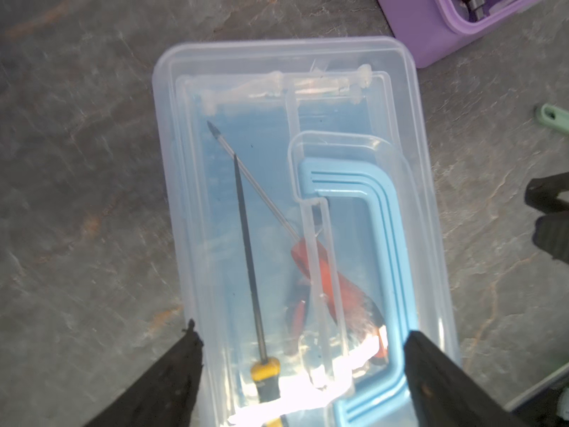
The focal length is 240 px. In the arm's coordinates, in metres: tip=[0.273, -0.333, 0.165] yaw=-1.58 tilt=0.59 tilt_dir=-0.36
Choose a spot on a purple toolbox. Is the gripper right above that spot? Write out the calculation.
Purple toolbox: at (434, 25)
Where the gripper would land: (264, 276)
Offset right in the image: about 0.156 m
Offset up in the image: about 0.226 m
Image right, in the arm's axes = (cos(yaw), sin(yaw)) = (cos(-1.58), sin(-1.58)) = (-0.009, -1.000)
Image up, in the arm's axes = (-sin(yaw), cos(yaw)) = (1.000, -0.009)
Move = offset right * image right + offset up * image up = 0.156 * (-0.009, -1.000) + 0.226 * (1.000, -0.009) = (0.225, -0.158) m
New position = tip + move = (0.273, -0.333) + (0.225, -0.158) = (0.498, -0.491) m
Length of the move = sqrt(0.225^2 + (-0.158)^2) = 0.275 m
Lined up (within 0.02 m)? 0.275 >= 0.02, so no
